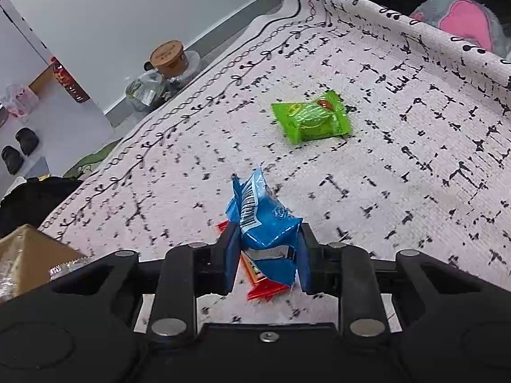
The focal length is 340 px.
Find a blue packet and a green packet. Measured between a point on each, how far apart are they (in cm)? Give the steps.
Blue packet: pixel (268, 227), depth ~ 12.8 cm
Green packet: pixel (323, 117), depth ~ 26.4 cm
Gap in the image plane ~ 6.9 cm
Depth gap = 26.4 - 12.8 = 13.6 cm
Distance = sqrt(gap in the image plane**2 + depth gap**2) = sqrt(6.9**2 + 13.6**2) = 15.3 cm
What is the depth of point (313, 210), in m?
0.24
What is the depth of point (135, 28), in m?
1.17
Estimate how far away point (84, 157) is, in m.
1.26
